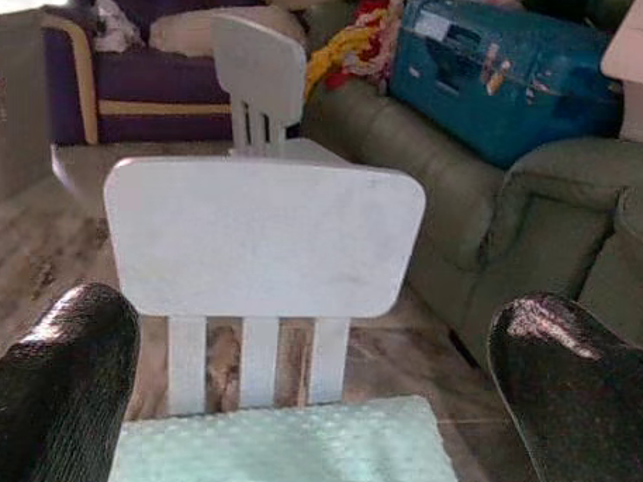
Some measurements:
Prompt: From this vantage point, how far off is pixel x=193, y=236, in millimeters? Just the number.
Response: 638

Prompt: Could you work out the distance between pixel x=570, y=62 and pixel x=110, y=411, in millimeters? Just the number.
Response: 1155

Prompt: What depth does the camera see pixel x=407, y=246 at, in millimeters? Just the number.
Response: 689

Prompt: Guess how far pixel x=223, y=295 is from the lens. Report lengths in millimeters. Just the number.
Response: 666

Prompt: is the camera less than 50 mm away from pixel x=110, y=411
True or false?
Response: False.

Prompt: nearer the camera? pixel x=249, y=94 or pixel x=533, y=210
Response: pixel x=533, y=210

